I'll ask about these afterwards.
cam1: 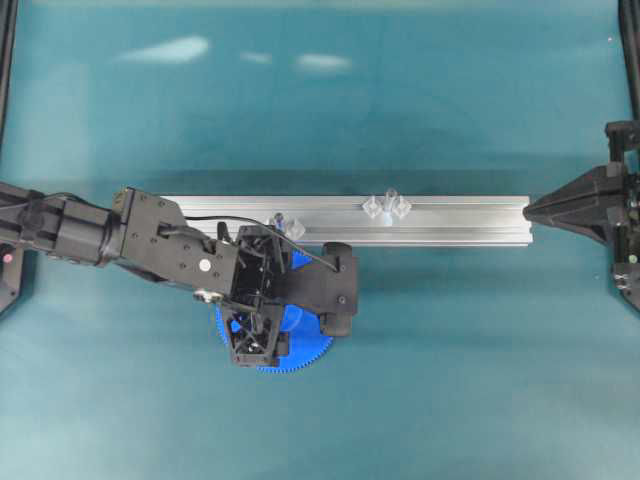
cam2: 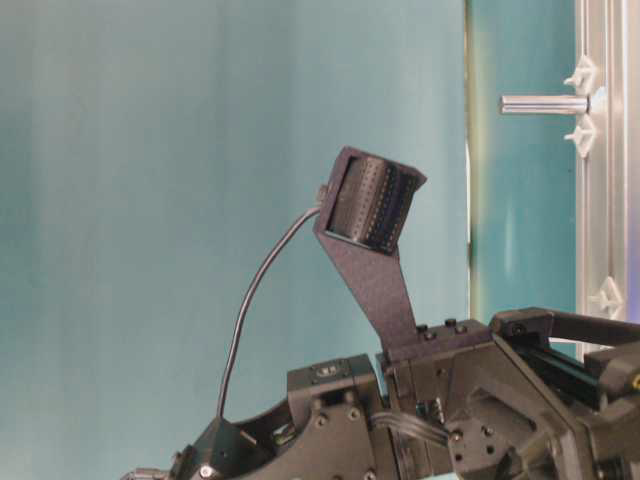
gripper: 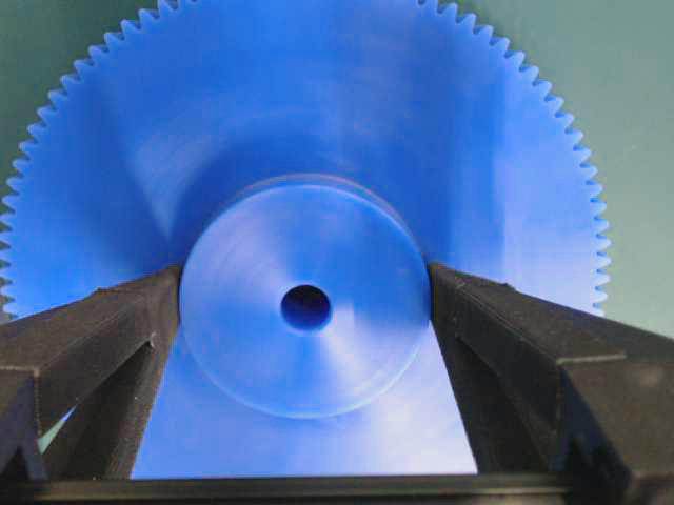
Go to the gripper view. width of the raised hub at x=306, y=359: 0.060 metres
